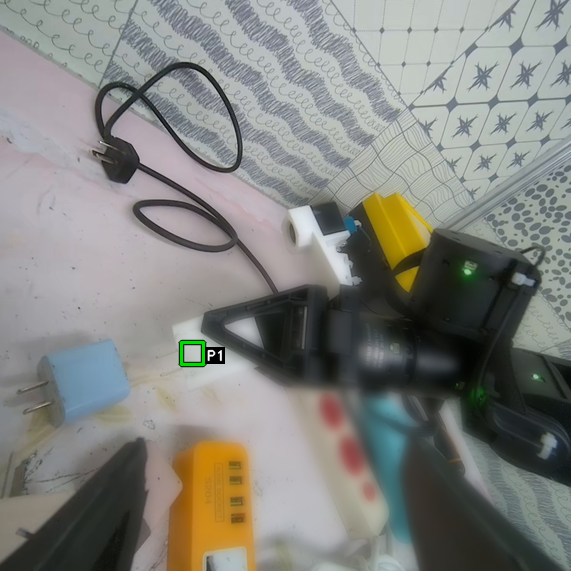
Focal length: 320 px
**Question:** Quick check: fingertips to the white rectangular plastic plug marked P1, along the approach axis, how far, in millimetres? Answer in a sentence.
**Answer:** The remaining forward travel before the fingers are even with the white rectangular plastic plug marked P1 is 114 mm.

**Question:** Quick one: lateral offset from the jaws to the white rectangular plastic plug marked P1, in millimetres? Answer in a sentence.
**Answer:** With respect to the gripper tips, the lateral displacement of the white rectangular plastic plug marked P1 is 57 mm to the left.

